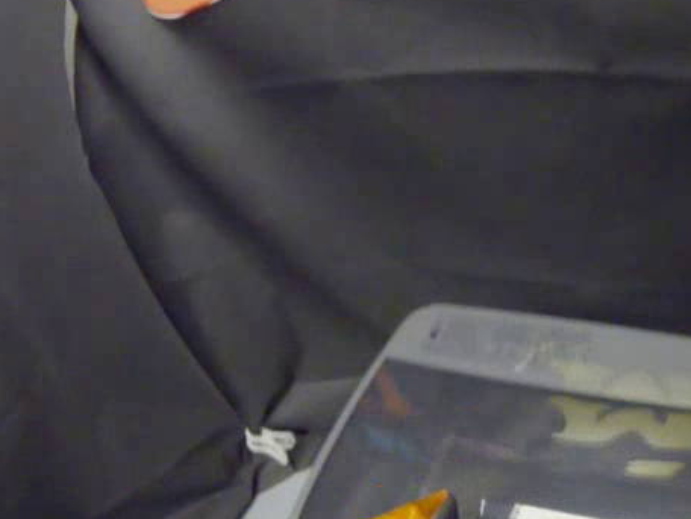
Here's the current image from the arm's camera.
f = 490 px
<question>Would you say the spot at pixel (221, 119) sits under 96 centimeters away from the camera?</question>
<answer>Yes</answer>
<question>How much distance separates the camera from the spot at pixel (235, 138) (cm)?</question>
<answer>73.0 centimeters from the camera.</answer>
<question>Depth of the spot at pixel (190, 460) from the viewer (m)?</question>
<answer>It's 0.952 meters away.</answer>
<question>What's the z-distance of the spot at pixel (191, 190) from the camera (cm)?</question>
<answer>The camera is 84.3 centimeters from the spot at pixel (191, 190).</answer>
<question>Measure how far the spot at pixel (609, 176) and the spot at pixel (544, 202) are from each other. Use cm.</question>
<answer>roughly 9.2 centimeters</answer>
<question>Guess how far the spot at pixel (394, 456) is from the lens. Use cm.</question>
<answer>About 32.0 centimeters from the camera.</answer>
